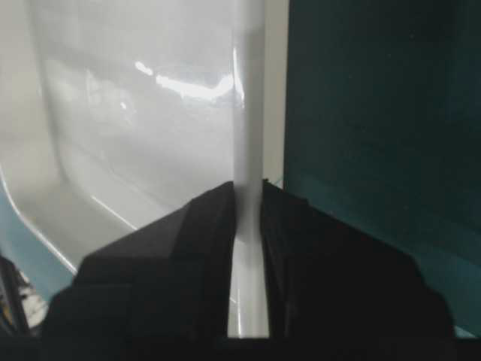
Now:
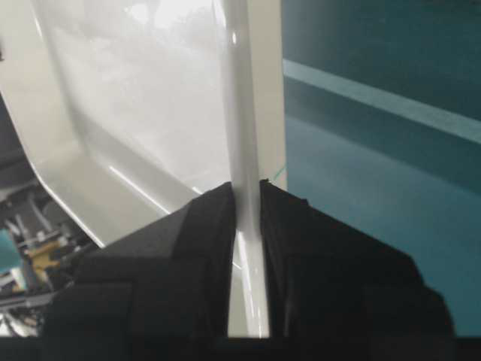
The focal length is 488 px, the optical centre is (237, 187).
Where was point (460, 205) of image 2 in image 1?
out of view
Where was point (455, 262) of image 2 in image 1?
out of view
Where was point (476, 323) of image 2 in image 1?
out of view
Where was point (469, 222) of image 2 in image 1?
out of view
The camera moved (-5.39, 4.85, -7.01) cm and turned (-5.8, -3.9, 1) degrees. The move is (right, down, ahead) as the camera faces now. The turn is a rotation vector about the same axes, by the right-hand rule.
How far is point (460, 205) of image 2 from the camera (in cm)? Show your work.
Same point in image 1: out of view, so can't triangulate
Depth ≈ 27.2 cm
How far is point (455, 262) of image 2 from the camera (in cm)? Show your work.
Same point in image 1: out of view, so can't triangulate
Depth ≈ 29.3 cm
